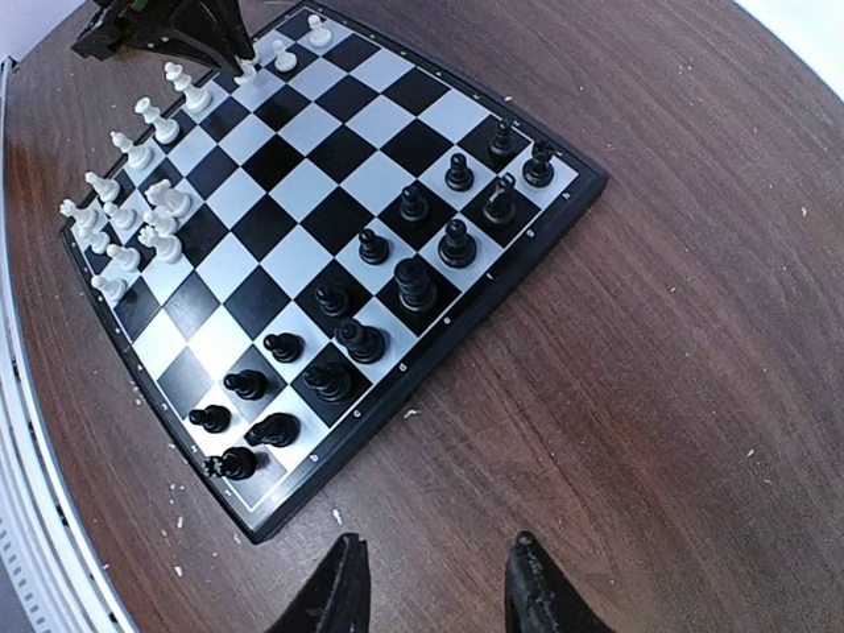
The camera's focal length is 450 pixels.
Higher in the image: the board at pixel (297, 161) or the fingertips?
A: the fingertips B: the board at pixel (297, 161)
B: the board at pixel (297, 161)

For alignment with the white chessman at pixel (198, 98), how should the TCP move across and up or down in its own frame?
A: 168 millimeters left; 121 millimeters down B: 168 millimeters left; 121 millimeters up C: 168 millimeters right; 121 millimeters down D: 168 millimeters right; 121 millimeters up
B: 168 millimeters left; 121 millimeters up

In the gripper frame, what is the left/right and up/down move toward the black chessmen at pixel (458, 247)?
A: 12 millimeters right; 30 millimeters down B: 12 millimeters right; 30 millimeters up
B: 12 millimeters right; 30 millimeters up

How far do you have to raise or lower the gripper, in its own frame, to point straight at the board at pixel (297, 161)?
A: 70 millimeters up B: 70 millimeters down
A: 70 millimeters up

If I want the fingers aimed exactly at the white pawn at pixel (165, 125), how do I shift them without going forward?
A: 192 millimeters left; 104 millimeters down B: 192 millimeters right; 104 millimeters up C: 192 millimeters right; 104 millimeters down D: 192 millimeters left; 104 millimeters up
D: 192 millimeters left; 104 millimeters up

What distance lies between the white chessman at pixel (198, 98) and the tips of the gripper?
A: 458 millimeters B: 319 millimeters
B: 319 millimeters

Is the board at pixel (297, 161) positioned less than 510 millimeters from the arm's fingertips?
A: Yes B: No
A: Yes

